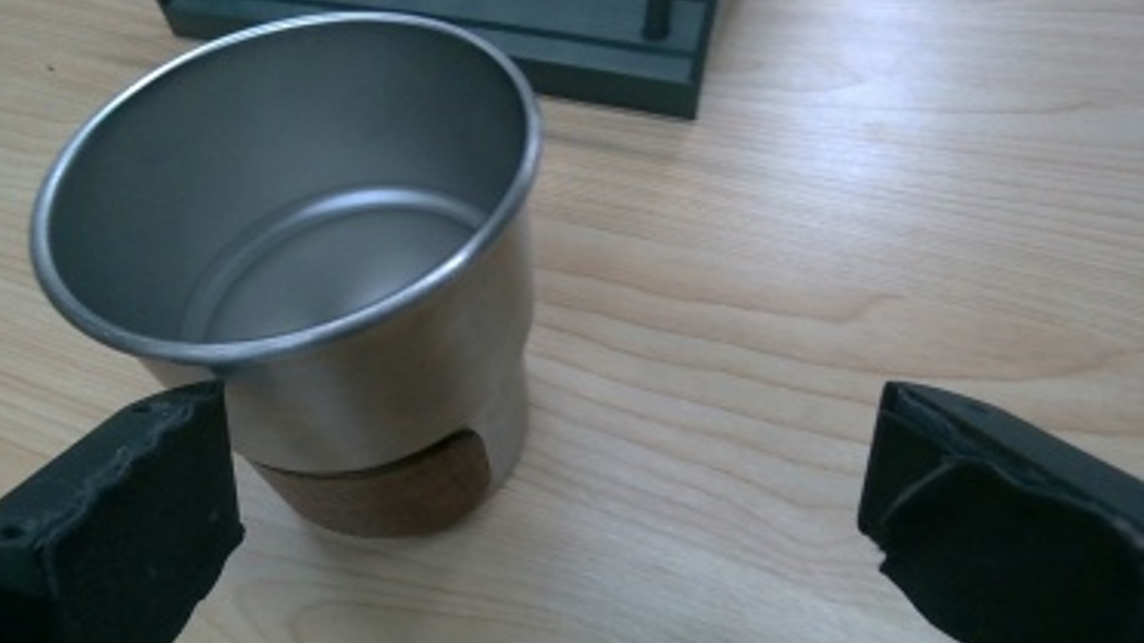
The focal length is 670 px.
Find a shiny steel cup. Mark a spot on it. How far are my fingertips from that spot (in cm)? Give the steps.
Where the fingertips would meet: pixel (543, 401), depth ~ 11.2 cm
Shiny steel cup: pixel (281, 235), depth ~ 15.7 cm
Forward = object depth - fingertip depth = 15.7 - 11.2 = 4.5 cm
Right of the fingertips ~ -5.8 cm
Down from the fingertips ~ -3.6 cm
Total distance = sqrt(forward**2 + right**2 + down**2) = sqrt(4.5**2 + (-5.8)**2 + (-3.6)**2) = 8.2 cm
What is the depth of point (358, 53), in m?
0.134
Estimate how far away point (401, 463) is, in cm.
12.5
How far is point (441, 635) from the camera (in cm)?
14.1
